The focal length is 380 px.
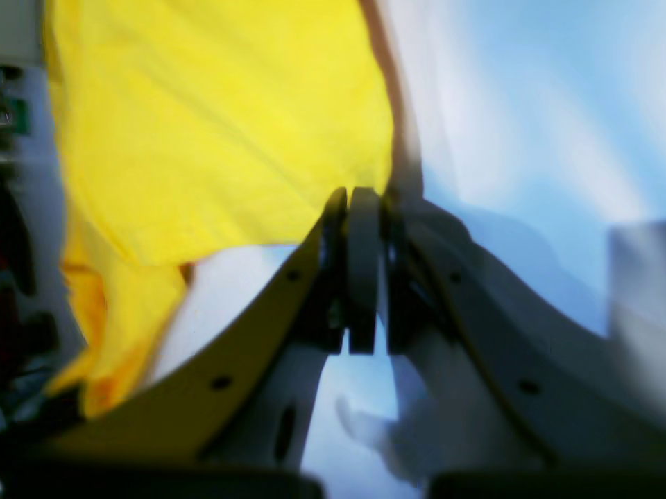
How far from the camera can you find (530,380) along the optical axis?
0.181ft

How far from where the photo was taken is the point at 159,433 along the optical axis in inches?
2.02

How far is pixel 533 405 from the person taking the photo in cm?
5.1

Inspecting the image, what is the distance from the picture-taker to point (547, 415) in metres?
0.049

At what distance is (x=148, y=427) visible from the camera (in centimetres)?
5.3

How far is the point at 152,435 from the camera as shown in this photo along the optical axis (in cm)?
5.1

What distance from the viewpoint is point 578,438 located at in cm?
4.6

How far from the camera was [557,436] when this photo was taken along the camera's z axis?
46 mm

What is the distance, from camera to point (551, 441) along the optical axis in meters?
0.045
